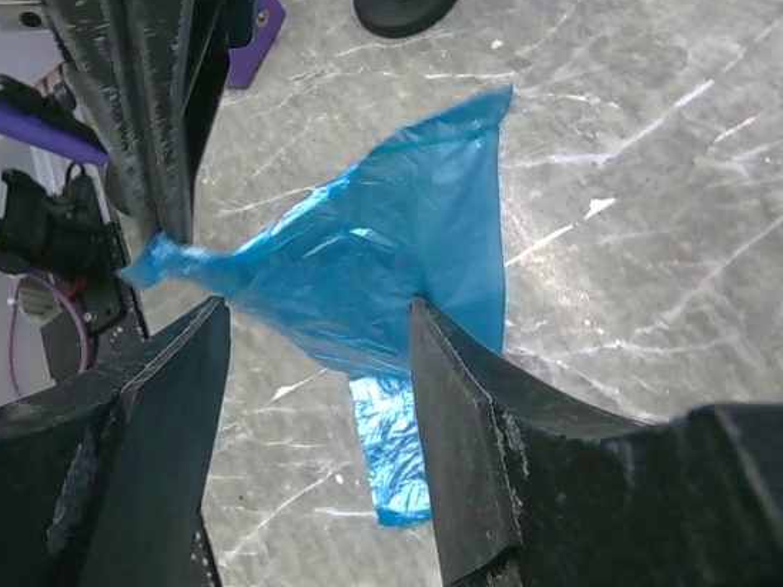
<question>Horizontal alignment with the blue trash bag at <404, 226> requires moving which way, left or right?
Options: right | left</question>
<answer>right</answer>
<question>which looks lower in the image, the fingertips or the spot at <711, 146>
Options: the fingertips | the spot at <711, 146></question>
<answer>the fingertips</answer>
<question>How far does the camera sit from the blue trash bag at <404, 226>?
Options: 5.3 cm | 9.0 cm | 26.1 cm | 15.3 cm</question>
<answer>15.3 cm</answer>
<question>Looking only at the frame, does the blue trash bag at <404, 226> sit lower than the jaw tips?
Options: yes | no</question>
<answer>no</answer>
